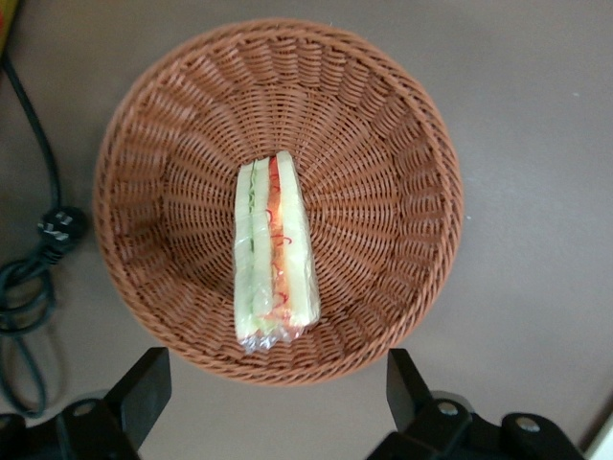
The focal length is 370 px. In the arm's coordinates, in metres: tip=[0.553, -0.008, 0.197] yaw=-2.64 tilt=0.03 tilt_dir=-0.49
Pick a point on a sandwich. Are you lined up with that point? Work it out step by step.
Sandwich: pixel (273, 259)
Spot straight below the gripper: (291, 300)
Gap right in the picture ≈ -0.013 m
Gap up in the picture ≈ 0.023 m
Picture right, in the arm's axes = (cos(yaw), sin(yaw)) = (cos(-2.64), sin(-2.64)) = (-0.877, -0.481)
Picture up, in the arm's axes = (-sin(yaw), cos(yaw)) = (0.481, -0.877)
Move = gap right × picture right + gap up × picture up = -0.013 × (-0.877, -0.481) + 0.023 × (0.481, -0.877) = (0.022, -0.014) m
Goal = tip + move = (0.553, -0.008) + (0.022, -0.014) = (0.575, -0.022) m
Distance to move = √(0.022² + (-0.014)²) = 0.026 m
Lined up (within 0.02 m)? 0.026 ≥ 0.02, so no
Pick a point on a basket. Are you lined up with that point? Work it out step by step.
Basket: pixel (383, 144)
Spot straight below the gripper: (291, 300)
Gap right in the picture ≈ 0.076 m
Gap up in the picture ≈ 0.108 m
Picture right, in the arm's axes = (cos(yaw), sin(yaw)) = (cos(-2.64), sin(-2.64)) = (-0.877, -0.481)
Picture up, in the arm's axes = (-sin(yaw), cos(yaw)) = (0.481, -0.877)
Move = gap right × picture right + gap up × picture up = 0.076 × (-0.877, -0.481) + 0.108 × (0.481, -0.877) = (-0.015, -0.131) m
Goal = tip + move = (0.553, -0.008) + (-0.015, -0.131) = (0.538, -0.139) m
Distance to move = √((-0.015)² + (-0.131)²) = 0.132 m
Lined up (within 0.02 m)? 0.132 ≥ 0.02, so no
